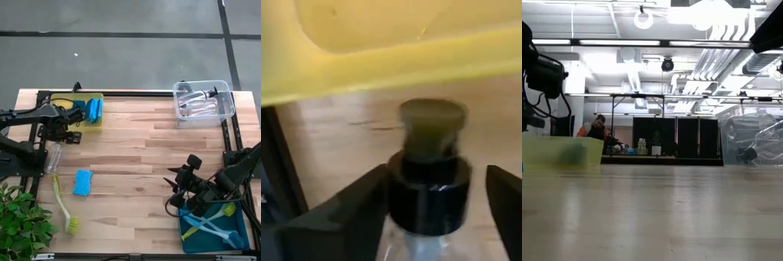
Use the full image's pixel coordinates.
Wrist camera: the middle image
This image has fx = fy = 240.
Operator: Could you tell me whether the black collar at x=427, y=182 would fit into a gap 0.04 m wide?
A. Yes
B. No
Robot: A. Yes
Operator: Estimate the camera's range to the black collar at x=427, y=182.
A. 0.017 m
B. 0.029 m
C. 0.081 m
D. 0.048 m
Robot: C. 0.081 m
